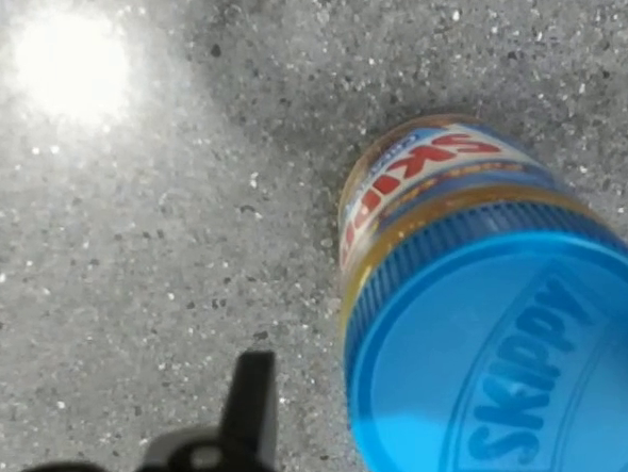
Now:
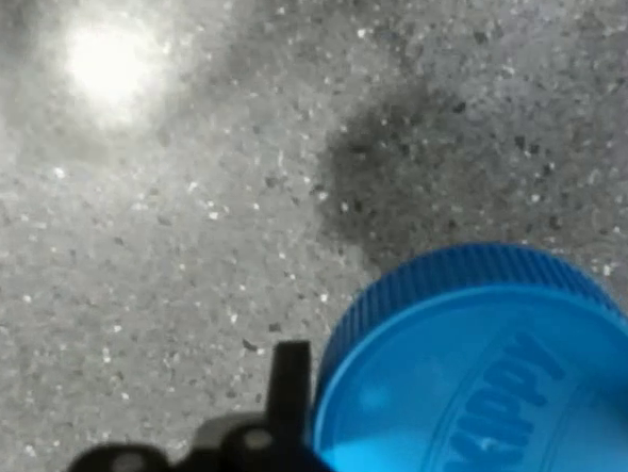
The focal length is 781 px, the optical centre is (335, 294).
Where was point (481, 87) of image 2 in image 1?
[338, 448]
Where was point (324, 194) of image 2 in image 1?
hidden
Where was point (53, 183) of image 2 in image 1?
[53, 407]
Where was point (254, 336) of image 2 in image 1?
out of view
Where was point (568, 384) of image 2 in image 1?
moved
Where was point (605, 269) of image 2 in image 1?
out of view
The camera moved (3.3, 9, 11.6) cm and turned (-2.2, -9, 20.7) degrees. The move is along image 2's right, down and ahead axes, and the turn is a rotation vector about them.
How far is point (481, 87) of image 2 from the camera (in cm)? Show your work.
Match in image 1: (338, 448)
Lens distortion: small
With the camera's turn undone = (338, 448) rotated by (2.2, 9, -20.7) degrees = (509, 387)
Shift in y = 387 - 87 = 300 px
Pixels from centre = 387 - 294 = 93 px
Depth = (focal length × move down - pixels from centre × move ahead) / shift = (781 × 9 - 93 × 11.6) / 300 = (7029 - 1078.8) / 300 = 5950.2 / 300 = 19.8 cm
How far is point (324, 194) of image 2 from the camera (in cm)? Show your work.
Match in image 1: hidden, so can't triangulate
Estimated depth ≈ 21.0 cm
